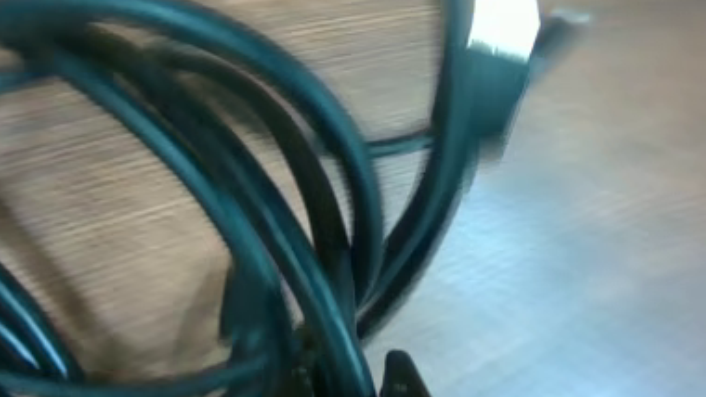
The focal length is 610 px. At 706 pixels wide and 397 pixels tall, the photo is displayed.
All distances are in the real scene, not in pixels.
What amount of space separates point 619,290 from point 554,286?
0.102 ft

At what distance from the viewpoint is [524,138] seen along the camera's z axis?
217 mm

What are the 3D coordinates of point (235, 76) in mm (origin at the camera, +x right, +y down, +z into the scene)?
(-32, -33, 164)

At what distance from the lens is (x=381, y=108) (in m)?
0.194

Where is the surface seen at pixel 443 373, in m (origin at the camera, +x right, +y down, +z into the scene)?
(0.028, 0.055, 0.191)

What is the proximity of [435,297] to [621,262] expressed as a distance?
0.273 feet

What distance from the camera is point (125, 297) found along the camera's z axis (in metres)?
0.156

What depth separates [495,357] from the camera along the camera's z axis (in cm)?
20.0

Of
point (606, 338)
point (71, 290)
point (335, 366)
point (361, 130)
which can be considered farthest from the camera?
point (606, 338)

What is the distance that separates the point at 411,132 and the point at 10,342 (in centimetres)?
12.7

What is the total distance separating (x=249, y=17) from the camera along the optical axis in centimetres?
18.0

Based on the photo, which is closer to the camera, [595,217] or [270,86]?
[270,86]

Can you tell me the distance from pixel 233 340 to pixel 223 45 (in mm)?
78

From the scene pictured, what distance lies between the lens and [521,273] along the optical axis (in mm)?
208

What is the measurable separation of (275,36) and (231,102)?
2.9 centimetres

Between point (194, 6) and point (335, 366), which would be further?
point (194, 6)

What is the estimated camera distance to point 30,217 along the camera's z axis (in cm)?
14.9

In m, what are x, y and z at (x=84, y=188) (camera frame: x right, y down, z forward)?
(-0.069, -0.003, 0.155)

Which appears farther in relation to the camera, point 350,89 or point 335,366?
point 350,89

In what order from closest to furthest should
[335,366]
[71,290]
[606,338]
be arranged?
[335,366] < [71,290] < [606,338]

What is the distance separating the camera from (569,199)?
221mm

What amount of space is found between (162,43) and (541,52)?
13.9 centimetres

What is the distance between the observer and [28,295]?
0.138m
